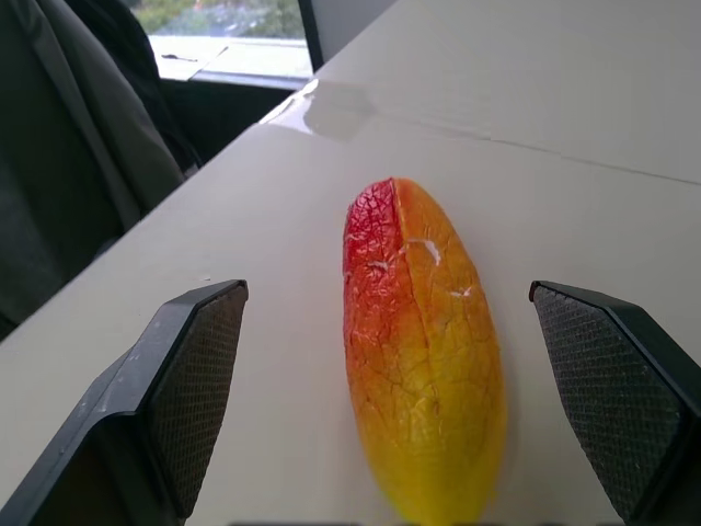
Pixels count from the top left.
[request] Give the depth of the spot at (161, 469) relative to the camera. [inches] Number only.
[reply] 2.4
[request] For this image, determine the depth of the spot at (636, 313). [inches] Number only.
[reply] 2.9
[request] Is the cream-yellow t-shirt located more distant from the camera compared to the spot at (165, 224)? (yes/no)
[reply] no cream-yellow t-shirt in view
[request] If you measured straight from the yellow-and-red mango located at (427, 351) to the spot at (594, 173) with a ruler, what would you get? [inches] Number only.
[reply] 6.6
